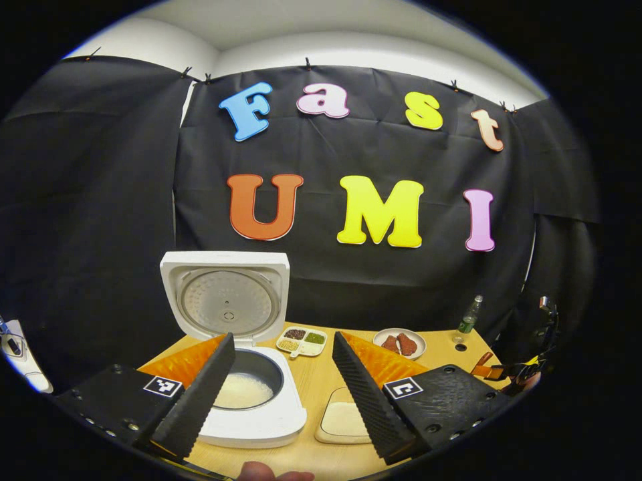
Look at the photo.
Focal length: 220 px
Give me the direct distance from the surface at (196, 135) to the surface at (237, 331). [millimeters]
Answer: 917
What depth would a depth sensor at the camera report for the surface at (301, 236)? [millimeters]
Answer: 808
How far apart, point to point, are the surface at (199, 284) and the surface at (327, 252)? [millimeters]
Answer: 546
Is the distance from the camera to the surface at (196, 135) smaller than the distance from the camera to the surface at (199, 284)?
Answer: No.
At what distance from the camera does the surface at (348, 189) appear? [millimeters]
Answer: 776
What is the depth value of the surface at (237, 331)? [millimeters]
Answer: 381
